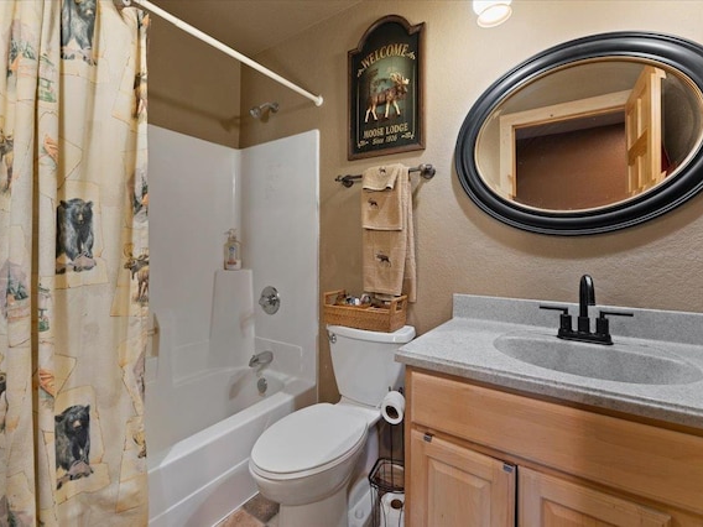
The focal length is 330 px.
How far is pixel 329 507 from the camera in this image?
4.09ft

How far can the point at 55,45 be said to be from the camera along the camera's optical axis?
0.97 metres

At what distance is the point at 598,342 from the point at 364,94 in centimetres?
149

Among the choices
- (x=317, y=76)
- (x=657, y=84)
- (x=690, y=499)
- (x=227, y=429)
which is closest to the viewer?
(x=690, y=499)

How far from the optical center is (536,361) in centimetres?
108

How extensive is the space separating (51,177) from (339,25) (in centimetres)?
154

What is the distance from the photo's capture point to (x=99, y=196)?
1066 millimetres

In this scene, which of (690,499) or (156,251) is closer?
(690,499)

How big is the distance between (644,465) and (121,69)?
178cm

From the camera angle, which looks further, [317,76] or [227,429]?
[317,76]

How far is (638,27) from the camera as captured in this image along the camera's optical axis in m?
1.06

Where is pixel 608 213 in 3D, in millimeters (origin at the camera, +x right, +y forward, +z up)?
(895, 1087, 175)

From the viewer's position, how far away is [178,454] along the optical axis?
1259 millimetres

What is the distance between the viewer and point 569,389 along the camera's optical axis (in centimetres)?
70

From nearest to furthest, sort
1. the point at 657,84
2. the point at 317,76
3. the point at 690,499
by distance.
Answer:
the point at 690,499, the point at 657,84, the point at 317,76

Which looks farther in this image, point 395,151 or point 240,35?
point 240,35

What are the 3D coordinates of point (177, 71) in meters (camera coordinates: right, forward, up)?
(-1.02, 1.98, 1.14)

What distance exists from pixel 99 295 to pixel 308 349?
1036 mm

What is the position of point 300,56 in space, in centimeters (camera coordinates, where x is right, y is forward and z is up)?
(-30, 194, 122)

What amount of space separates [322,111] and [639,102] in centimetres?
141

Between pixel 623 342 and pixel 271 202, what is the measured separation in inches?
72.2

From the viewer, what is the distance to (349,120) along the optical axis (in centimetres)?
171

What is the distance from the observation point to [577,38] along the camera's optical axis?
1.15m
